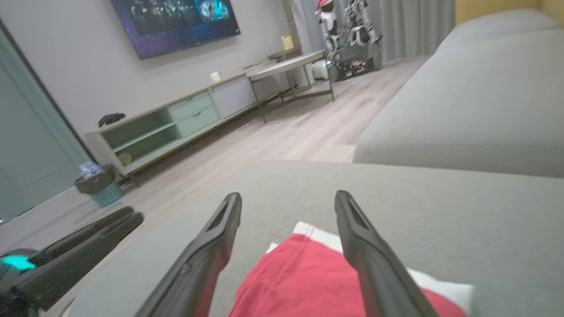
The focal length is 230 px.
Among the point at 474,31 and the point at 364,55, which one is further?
the point at 364,55

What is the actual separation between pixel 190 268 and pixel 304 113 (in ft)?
7.547

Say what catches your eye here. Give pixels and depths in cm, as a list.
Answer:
- wall screen (173, 17): 231.4 cm
- bin (98, 184): 168.9 cm

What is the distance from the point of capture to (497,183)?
0.274 metres

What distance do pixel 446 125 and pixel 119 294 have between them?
0.664 metres

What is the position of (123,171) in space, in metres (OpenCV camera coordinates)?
(-1.275, 0.105, 1.866)

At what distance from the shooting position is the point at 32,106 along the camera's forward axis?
180.6 centimetres

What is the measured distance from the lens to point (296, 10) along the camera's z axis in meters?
3.651

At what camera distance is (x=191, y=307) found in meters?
0.058

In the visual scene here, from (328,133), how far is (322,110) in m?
0.648

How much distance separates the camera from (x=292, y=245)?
0.205m

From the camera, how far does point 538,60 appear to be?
2.097ft

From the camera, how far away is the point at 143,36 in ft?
6.995

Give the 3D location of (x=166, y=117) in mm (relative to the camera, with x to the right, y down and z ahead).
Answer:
(-1034, -364, 2131)

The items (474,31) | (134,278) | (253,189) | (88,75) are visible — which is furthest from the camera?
(88,75)

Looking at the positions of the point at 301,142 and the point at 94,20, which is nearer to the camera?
the point at 301,142

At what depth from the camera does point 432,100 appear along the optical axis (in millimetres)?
605

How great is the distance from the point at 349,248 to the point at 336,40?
386.8cm
